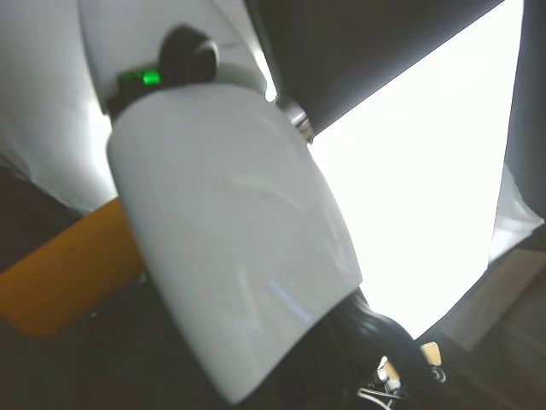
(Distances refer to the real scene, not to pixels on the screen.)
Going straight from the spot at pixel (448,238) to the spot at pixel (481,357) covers 74 in.
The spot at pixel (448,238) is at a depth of 21 in.
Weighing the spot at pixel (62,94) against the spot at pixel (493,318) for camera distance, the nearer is the spot at pixel (62,94).
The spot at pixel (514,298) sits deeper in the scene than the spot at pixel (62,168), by 67 in.
